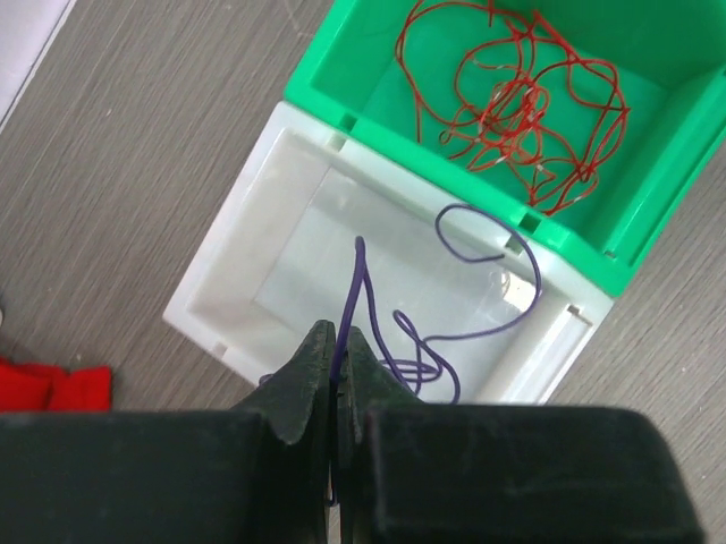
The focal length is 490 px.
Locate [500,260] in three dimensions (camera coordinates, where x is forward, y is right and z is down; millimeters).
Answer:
(238, 66, -6)

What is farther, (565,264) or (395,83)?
(395,83)

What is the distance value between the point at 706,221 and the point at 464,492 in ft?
0.946

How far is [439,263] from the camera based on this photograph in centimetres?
28.5

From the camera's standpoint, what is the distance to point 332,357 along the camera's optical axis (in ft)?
0.371

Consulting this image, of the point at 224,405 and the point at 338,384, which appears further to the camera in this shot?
the point at 224,405

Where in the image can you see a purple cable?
(352, 295)

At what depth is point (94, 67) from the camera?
0.336 meters

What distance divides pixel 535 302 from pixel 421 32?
0.165m

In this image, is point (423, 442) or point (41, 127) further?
point (41, 127)

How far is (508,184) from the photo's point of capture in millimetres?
274

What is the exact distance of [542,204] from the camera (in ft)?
0.884

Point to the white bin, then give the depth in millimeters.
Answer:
[229, 255], 242 millimeters

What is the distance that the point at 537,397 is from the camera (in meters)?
0.241

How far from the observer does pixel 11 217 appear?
0.350 m

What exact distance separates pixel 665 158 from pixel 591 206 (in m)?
0.046

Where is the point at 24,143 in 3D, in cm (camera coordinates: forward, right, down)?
(34.8, -24.9, -9.5)

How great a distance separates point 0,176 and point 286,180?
254 millimetres

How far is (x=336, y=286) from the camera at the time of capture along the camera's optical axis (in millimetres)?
298

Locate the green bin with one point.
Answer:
(678, 169)
